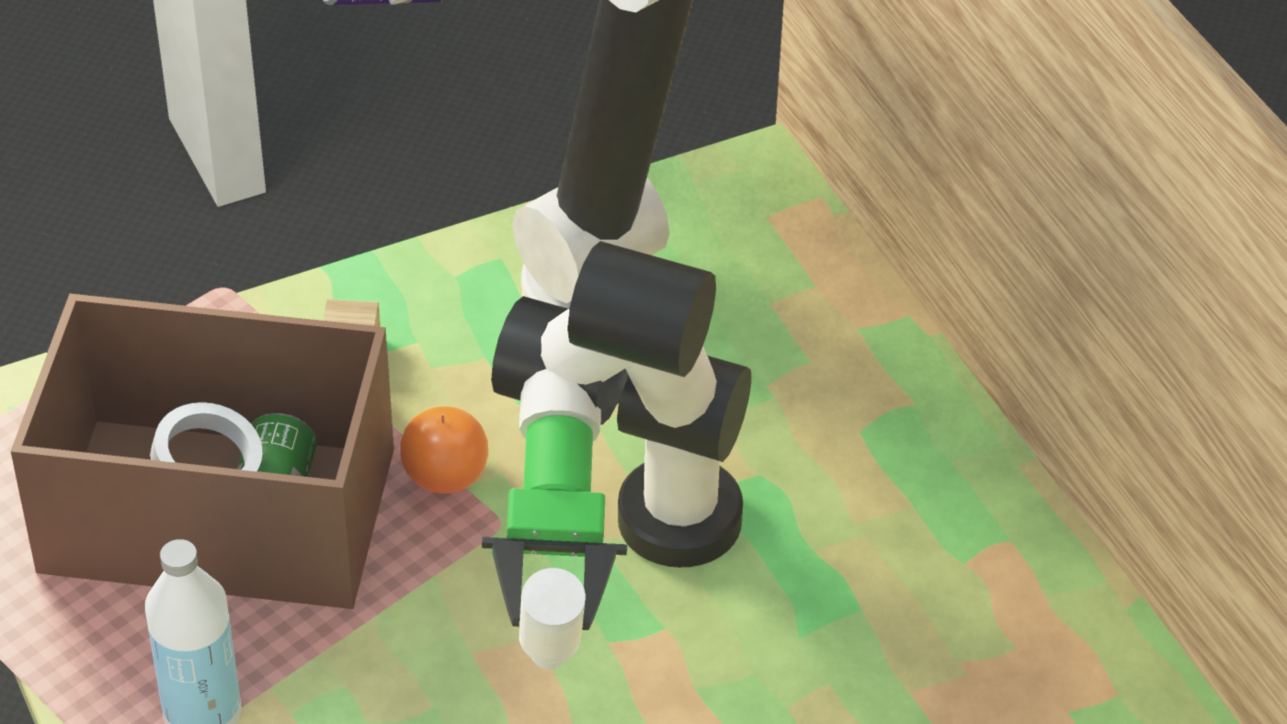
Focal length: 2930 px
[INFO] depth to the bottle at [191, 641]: 8 feet
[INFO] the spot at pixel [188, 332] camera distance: 9 feet
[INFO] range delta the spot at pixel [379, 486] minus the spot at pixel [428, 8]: -6 feet
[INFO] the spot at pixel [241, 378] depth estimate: 9 feet
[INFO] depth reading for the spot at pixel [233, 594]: 9 feet
